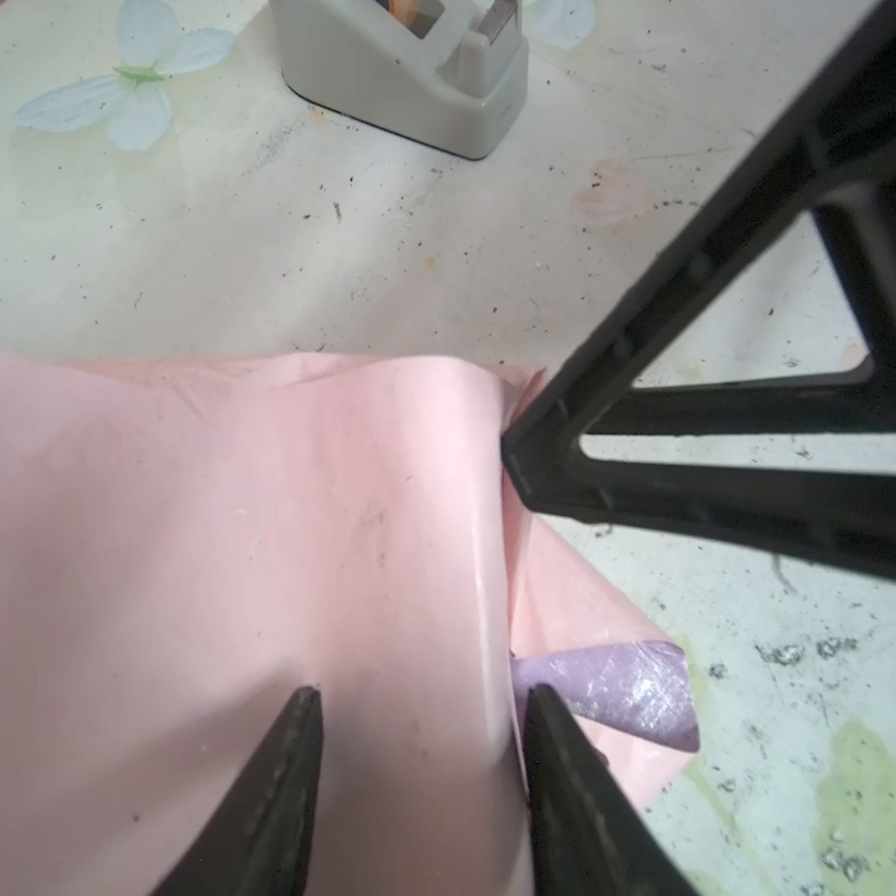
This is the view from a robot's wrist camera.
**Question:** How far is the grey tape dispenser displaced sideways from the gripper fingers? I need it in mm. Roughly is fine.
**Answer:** left by 4 mm

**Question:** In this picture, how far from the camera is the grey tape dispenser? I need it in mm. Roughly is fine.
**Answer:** 216 mm

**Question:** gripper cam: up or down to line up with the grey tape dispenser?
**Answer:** up

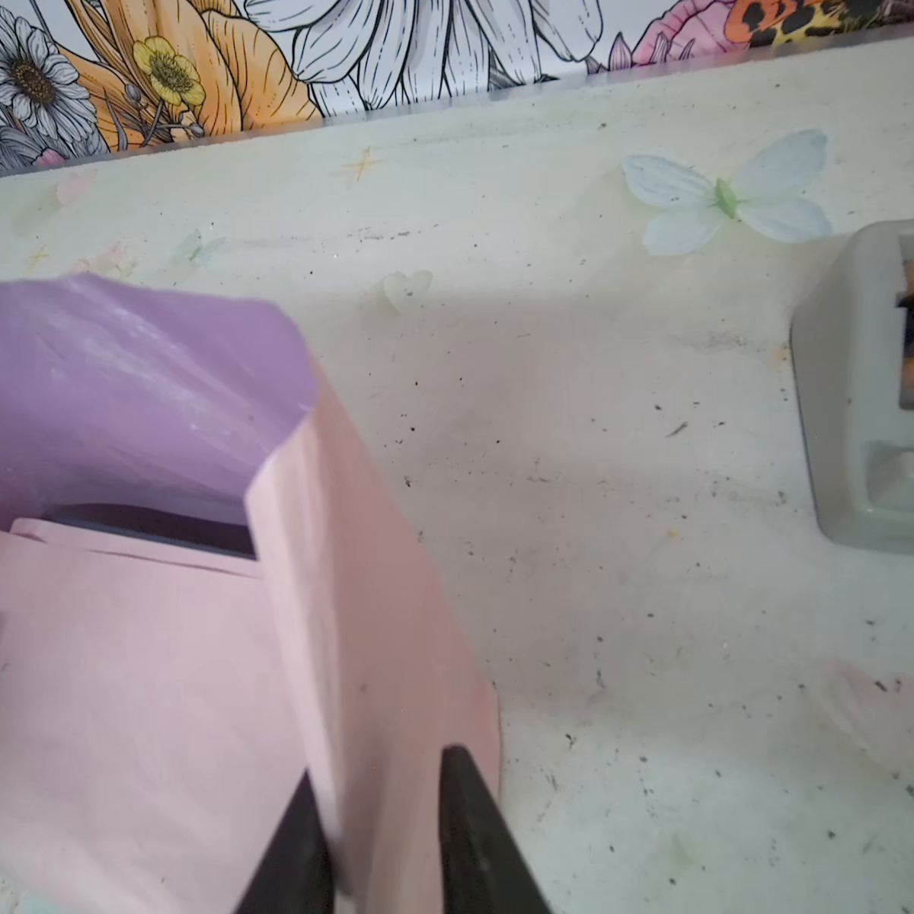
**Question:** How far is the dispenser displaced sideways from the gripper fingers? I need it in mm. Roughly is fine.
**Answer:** right by 198 mm

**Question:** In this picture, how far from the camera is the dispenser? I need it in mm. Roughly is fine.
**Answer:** 191 mm

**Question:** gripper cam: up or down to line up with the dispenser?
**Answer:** up

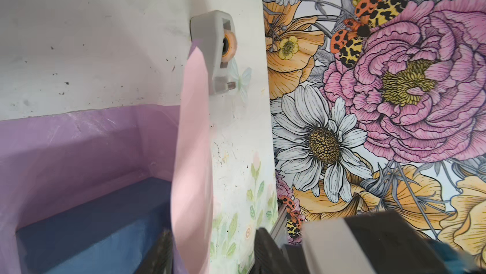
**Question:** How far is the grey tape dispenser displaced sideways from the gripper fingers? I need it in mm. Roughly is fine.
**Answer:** right by 4 mm

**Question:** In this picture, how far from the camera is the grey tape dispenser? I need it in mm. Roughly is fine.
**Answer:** 295 mm

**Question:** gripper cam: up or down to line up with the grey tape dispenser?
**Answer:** up

